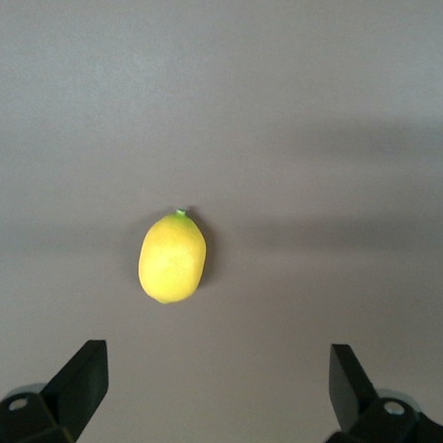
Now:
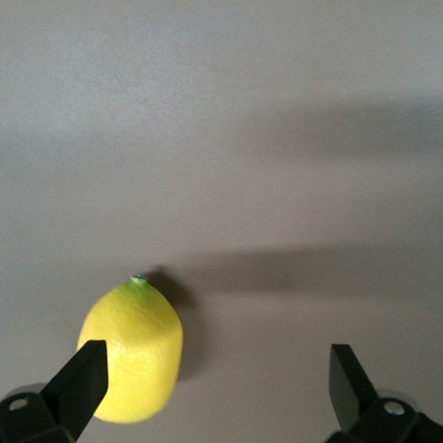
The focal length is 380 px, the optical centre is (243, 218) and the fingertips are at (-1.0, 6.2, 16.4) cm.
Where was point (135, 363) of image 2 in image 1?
[180, 258]
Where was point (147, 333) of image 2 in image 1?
[188, 241]
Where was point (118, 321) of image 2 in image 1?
[170, 233]
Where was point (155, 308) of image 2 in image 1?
[192, 229]
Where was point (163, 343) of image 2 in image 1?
[196, 248]
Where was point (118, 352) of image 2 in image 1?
[171, 250]
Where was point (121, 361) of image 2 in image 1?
[172, 255]
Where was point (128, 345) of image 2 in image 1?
[177, 247]
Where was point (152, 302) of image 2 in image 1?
[190, 225]
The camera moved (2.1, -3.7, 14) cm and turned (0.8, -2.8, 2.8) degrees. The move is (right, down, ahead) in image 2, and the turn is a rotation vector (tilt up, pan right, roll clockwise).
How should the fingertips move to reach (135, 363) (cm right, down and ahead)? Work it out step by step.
Match in image 1: (180, 258)
Lens distortion: small
Without the rotation = (180, 258) rotated by (-0.8, 2.8, -2.8) degrees = (201, 266)
Parallax in y = 266 - 363 = -97 px
Pixels from centre = 266 - 218 = 48 px
Depth = (focal length * move down - pixels from centre * move ahead) / parallax = (380 * (-3.7) - 48 * 14) / (-97) = (-1406 - 672) / (-97) = -2078 / (-97) = 21.4 cm
Right of the camera = (x - centre x) * depth / focal length = (135 - 243) * 21.4 / 380 = -6.1 cm
Down from the camera = (y - centre y) * depth / focal length = (363 - 218) * 21.4 / 380 = 8.2 cm
Offset = (right, down, depth) - fingertips = (-6.1, 8.2, 21.4) - (-1.0, 6.2, 16.4) = (-5.1, 2.0, 5.0) cm
Between the fingers? no
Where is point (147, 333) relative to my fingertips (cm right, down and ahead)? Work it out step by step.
Match in image 1: (188, 241)
Lens distortion: small
Without the rotation = (188, 241) rotated by (-0.8, 2.8, -2.8) degrees = (208, 248)
Parallax in y = 248 - 333 = -85 px
Pixels from centre = 248 - 218 = 30 px
Depth = (focal length * move down - pixels from centre * move ahead) / parallax = (380 * (-3.7) - 30 * 14) / (-85) = (-1406 - 420) / (-85) = -1826 / (-85) = 21.5 cm
Right of the camera = (x - centre x) * depth / focal length = (147 - 243) * 21.5 / 380 = -5.4 cm
Down from the camera = (y - centre y) * depth / focal length = (333 - 218) * 21.5 / 380 = 6.5 cm
Offset = (right, down, depth) - fingertips = (-5.4, 6.5, 21.5) - (-1.0, 6.2, 16.4) = (-4.4, 0.3, 5.1) cm
Between the fingers? no
